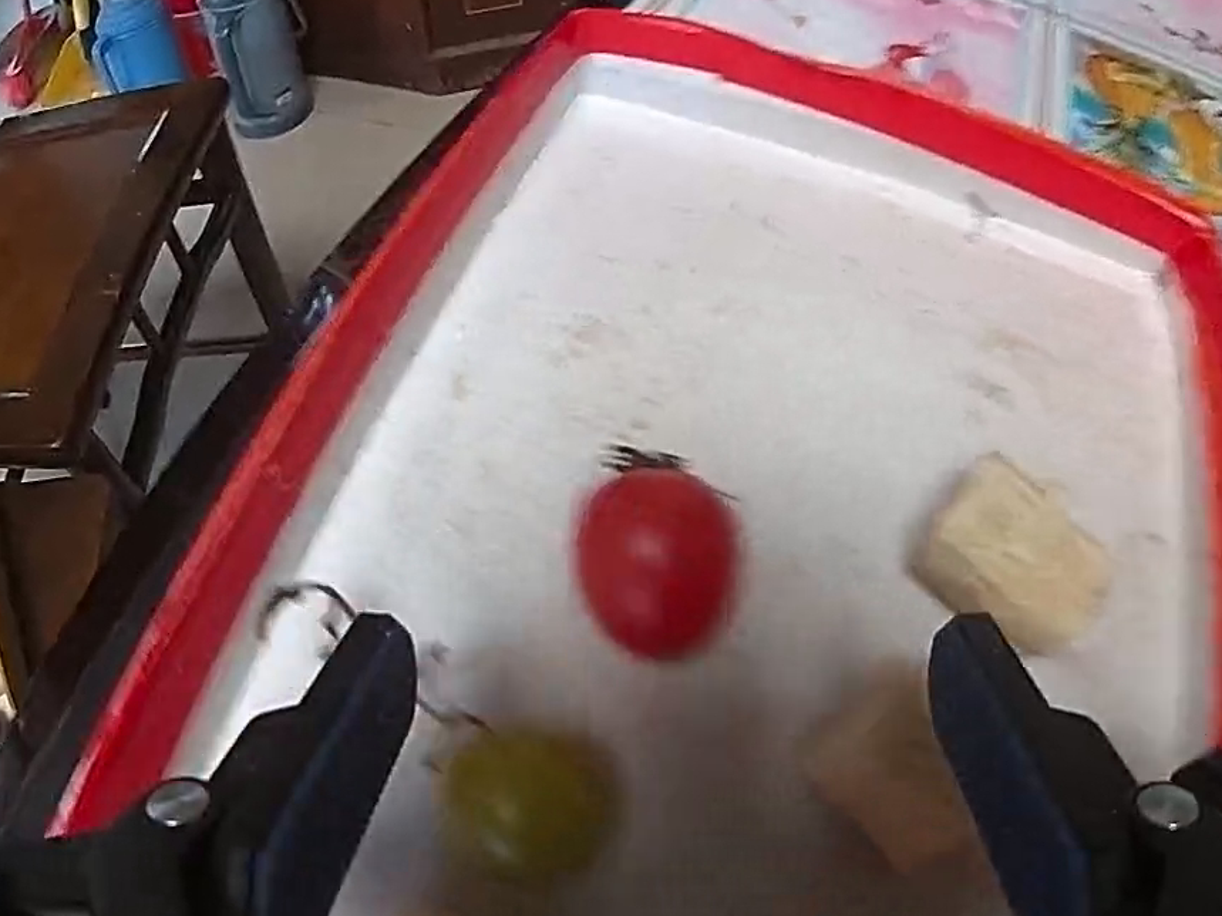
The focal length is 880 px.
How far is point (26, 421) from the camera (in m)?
0.478
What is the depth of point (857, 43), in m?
0.294
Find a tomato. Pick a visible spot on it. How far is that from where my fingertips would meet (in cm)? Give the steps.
Where the fingertips would meet: at (667, 623), depth ~ 13.1 cm
Tomato: at (653, 561), depth ~ 14.3 cm
Forward = object depth - fingertip depth = 14.3 - 13.1 = 1.2 cm
Right of the fingertips ~ -0.2 cm
Down from the fingertips ~ -0.7 cm
Total distance = sqrt(forward**2 + right**2 + down**2) = sqrt(1.2**2 + (-0.2)**2 + (-0.7)**2) = 1.4 cm
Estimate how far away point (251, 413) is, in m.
0.190
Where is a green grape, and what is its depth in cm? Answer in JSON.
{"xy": [527, 798], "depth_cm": 12.2}
